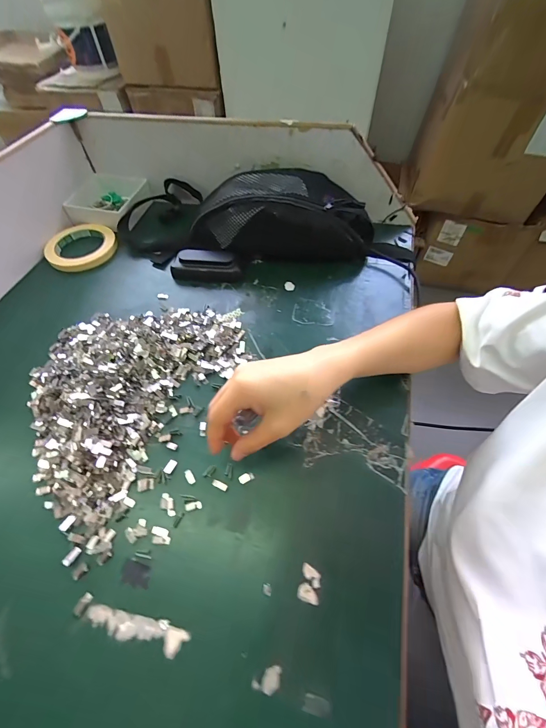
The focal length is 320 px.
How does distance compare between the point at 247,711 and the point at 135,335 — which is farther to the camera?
the point at 135,335

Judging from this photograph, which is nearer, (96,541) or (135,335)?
(96,541)

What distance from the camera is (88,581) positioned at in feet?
0.875

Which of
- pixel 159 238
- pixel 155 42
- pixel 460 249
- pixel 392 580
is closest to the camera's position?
pixel 392 580

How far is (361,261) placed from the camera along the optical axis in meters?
0.493

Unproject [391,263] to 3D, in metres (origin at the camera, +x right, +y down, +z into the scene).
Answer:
(0.174, -0.148, 0.470)

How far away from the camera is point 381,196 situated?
19.96 inches

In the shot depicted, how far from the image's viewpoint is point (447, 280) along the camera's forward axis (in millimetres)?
1464

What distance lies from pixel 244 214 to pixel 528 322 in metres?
0.355

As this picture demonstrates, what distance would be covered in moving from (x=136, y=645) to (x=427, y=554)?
0.320 m

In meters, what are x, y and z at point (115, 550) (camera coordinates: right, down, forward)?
(-0.138, 0.164, 0.279)

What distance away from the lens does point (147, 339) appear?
39.0 cm

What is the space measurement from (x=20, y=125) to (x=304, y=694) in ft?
7.498

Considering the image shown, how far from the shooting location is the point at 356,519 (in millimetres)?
290

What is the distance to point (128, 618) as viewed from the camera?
25.3 centimetres

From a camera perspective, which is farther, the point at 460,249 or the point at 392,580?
the point at 460,249

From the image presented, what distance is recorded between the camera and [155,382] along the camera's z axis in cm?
36.8

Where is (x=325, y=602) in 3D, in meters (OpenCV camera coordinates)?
(0.042, 0.191, 0.255)

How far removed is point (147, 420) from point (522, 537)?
13.60 inches

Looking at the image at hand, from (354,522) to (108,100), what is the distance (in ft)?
5.382

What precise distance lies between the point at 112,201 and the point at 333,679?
0.734m

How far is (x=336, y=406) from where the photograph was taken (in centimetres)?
35.2

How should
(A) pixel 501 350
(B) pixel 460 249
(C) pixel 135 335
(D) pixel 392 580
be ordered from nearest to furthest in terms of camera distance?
1. (D) pixel 392 580
2. (A) pixel 501 350
3. (C) pixel 135 335
4. (B) pixel 460 249
